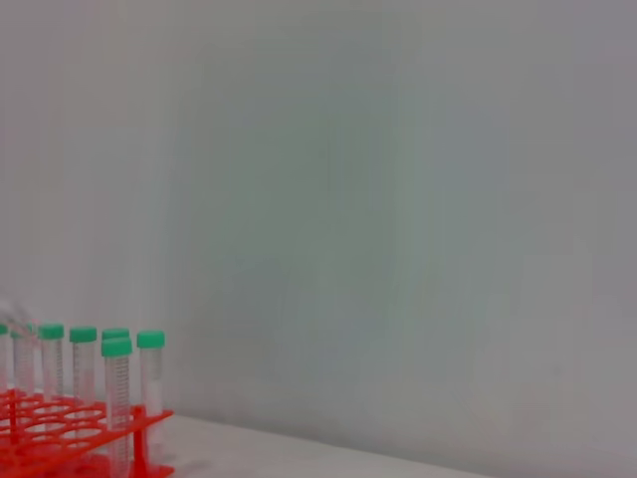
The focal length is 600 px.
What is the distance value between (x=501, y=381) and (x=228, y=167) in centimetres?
35.3

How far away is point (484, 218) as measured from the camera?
526 millimetres

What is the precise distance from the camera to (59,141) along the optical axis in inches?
30.78

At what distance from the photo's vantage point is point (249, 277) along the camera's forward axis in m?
0.647

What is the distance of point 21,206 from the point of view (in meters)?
0.817

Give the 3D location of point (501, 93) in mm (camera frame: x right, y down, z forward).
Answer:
(150, -126, 517)

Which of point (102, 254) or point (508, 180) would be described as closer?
point (508, 180)

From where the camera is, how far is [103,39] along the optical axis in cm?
74.2

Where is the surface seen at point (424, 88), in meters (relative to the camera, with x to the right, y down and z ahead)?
(0.090, -0.138, 0.549)

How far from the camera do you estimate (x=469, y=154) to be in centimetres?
53.1

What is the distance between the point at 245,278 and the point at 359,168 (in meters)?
0.176

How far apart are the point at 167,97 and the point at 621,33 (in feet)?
1.531

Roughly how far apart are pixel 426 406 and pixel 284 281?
0.618 ft

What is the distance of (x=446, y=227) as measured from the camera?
543 mm

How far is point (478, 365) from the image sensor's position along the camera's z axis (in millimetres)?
532

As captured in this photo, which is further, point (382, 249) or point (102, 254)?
point (102, 254)

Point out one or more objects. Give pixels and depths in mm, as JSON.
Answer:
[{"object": "rack", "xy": [60, 438], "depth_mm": 478}]
